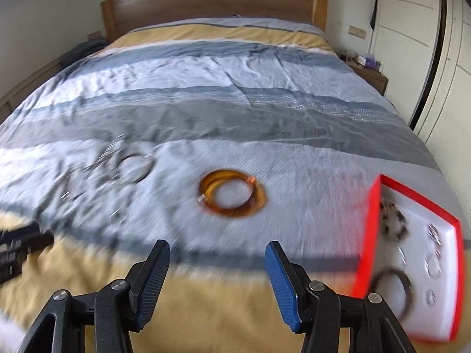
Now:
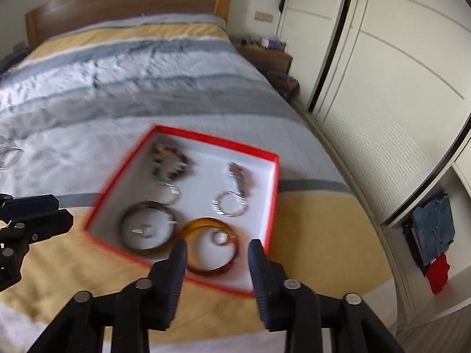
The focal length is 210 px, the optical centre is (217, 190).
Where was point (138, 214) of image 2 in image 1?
[382, 281]
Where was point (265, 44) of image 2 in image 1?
[362, 62]
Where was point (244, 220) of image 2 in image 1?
[440, 282]
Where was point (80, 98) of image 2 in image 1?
[227, 101]
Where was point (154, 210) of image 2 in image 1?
[393, 274]
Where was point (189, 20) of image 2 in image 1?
[294, 28]
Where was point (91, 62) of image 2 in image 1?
[209, 59]
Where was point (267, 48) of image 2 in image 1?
[364, 67]
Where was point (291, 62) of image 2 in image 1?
[386, 84]
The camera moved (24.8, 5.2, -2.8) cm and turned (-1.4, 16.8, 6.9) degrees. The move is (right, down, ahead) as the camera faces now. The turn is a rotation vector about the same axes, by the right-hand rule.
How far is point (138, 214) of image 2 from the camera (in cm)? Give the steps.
In image 1: (382, 281)
Lens distortion: too large to triangulate
Depth ~ 25.3 cm
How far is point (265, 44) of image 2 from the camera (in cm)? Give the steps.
In image 1: (362, 62)
Lens distortion: too large to triangulate
Depth ~ 137.1 cm
